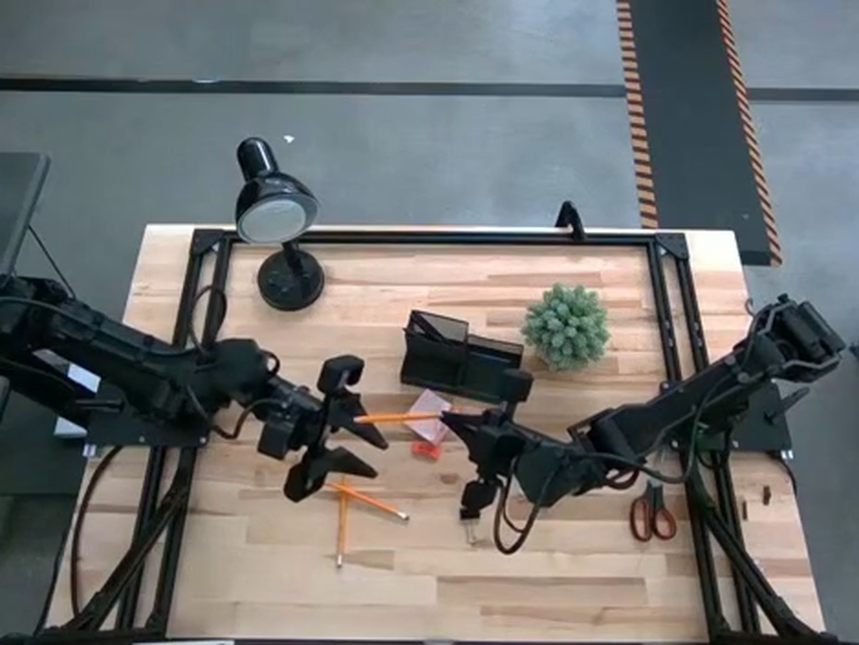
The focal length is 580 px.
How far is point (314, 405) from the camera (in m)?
0.701
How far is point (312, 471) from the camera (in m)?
0.691
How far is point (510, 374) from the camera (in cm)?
73.1
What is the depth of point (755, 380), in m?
0.635
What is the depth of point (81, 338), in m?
0.679
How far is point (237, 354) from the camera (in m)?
0.658
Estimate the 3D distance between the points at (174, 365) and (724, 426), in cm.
80.3
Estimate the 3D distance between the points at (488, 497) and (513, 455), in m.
0.086
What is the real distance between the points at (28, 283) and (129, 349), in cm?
15.6
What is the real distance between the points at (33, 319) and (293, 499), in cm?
38.7
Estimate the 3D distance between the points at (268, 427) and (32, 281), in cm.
35.8
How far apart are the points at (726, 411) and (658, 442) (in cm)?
28.3
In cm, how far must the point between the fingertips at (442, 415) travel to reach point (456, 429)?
3.4
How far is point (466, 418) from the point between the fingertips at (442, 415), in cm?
4.2
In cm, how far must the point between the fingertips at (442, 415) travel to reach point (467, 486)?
10.6
